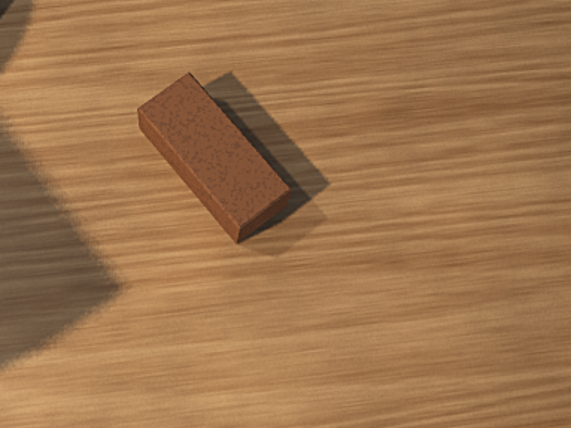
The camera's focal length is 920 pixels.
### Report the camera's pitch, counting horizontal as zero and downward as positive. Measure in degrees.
71

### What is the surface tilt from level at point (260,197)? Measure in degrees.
0

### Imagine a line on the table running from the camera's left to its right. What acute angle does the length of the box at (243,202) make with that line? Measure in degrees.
50

